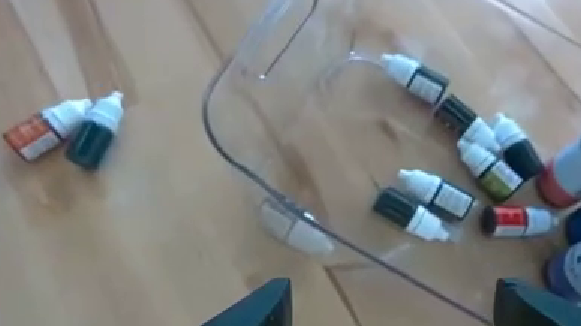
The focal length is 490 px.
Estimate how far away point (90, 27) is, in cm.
30.6
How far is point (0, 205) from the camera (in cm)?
26.5
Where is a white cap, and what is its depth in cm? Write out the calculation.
Position in the image: (63, 114)
Endpoints: (51, 124), (91, 100)
Size in pixels = √((91 - 51)² + (124 - 100)²) = 47 px
True size ≈ 2.6 cm
Distance from the camera = focal length · true size / size in pixels = 490 · 2.6 / 47 = 27.1 cm
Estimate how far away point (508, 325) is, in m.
0.098
